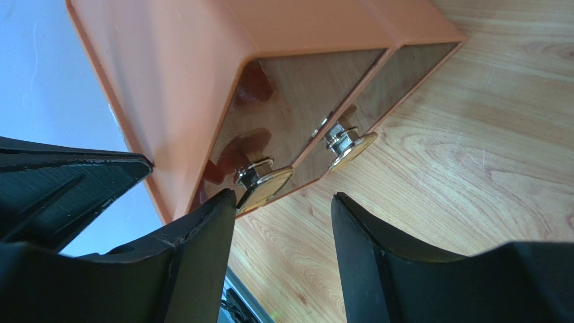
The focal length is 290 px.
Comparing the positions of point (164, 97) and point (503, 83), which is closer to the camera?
point (164, 97)

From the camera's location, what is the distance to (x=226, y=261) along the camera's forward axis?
129mm

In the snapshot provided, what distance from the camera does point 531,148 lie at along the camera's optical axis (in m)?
0.149

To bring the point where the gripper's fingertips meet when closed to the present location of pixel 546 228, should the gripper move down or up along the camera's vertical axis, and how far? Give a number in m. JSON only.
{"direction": "down", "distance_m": 0.019}

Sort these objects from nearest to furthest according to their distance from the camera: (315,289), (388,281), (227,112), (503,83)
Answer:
(388,281)
(227,112)
(503,83)
(315,289)

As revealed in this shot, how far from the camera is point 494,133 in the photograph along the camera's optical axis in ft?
0.522

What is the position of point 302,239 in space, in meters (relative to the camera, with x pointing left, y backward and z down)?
(-0.022, -0.335, 0.092)

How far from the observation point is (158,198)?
0.627ft

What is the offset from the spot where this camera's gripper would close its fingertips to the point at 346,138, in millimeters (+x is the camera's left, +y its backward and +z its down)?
(-40, -31, -31)

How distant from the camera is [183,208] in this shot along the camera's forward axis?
143mm

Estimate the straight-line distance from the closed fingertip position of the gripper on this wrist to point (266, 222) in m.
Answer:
0.248

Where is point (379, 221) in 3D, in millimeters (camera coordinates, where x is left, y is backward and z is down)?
(-32, -96, 20)

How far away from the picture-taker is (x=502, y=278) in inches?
1.41

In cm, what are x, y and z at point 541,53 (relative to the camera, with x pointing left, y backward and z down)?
(-12.2, -13.5, -5.1)

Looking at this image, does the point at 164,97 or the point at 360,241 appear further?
the point at 164,97

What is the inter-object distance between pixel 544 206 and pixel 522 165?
0.078ft

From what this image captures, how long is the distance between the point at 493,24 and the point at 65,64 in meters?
0.536

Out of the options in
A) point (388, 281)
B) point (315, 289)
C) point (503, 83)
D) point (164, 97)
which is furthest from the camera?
point (315, 289)

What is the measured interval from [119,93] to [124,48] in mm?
54

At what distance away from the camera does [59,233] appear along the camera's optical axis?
166mm

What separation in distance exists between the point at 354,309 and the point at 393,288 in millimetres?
39

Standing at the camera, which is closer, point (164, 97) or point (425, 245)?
point (425, 245)

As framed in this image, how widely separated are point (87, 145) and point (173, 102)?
490mm

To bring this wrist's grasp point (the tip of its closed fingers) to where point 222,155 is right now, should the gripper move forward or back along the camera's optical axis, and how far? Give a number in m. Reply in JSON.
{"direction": "back", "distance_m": 0.038}

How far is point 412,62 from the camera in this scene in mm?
138

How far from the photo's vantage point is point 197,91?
97 mm

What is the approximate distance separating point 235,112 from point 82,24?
228mm
